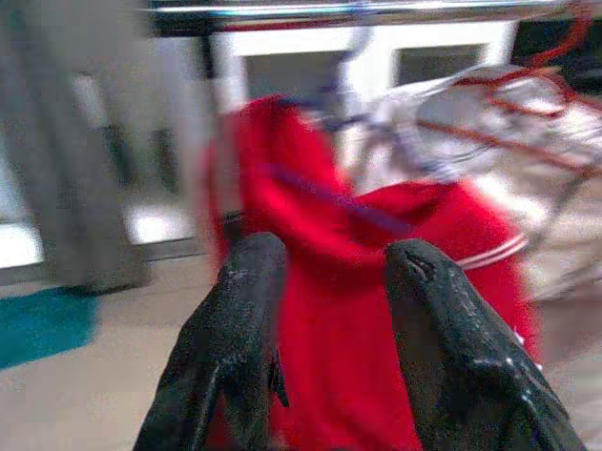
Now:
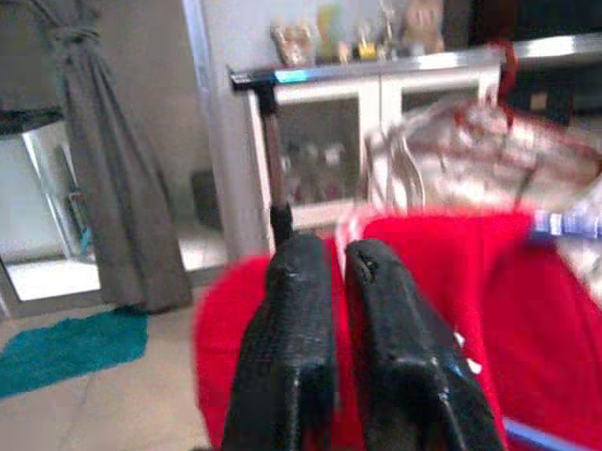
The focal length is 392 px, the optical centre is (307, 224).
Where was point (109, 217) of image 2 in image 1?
[39, 186]
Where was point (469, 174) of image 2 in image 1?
[490, 165]
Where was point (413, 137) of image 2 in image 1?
[422, 114]
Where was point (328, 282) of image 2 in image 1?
on the gripper
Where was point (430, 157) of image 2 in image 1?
[441, 141]
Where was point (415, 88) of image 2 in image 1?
[412, 43]
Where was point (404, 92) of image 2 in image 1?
[398, 48]
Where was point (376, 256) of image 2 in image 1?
on the gripper
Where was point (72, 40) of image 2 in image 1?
out of view
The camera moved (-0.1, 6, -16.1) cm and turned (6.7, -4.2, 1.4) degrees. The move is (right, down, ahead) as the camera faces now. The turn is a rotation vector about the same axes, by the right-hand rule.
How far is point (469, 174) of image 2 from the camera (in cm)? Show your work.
Match in image 1: (490, 165)
Lens distortion: small
Without the rotation = (490, 165) rotated by (-6.7, 4.2, -1.4) degrees = (523, 205)
Parallax in x = 523 − 469 = 54 px
Pixels from centre = 523 − 307 = 216 px
Depth = (focal length × move right − pixels from centre × move ahead) / parallax = (392 × (-0.1) − 216 × (-16.1)) / 54 = (-39.2 − (-3477.6)) / 54 = 3438.4 / 54 = 63.7 cm
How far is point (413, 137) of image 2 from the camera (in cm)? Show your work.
Match in image 1: (422, 114)
Lens distortion: small
Without the rotation = (422, 114) rotated by (-6.7, 4.2, -1.4) degrees = (448, 157)
Parallax in x = 448 − 413 = 35 px
Pixels from centre = 448 − 307 = 141 px
Depth = (focal length × move right − pixels from centre × move ahead) / parallax = (392 × (-0.1) − 141 × (-16.1)) / 35 = (-39.2 − (-2270.1)) / 35 = 2230.9 / 35 = 63.7 cm
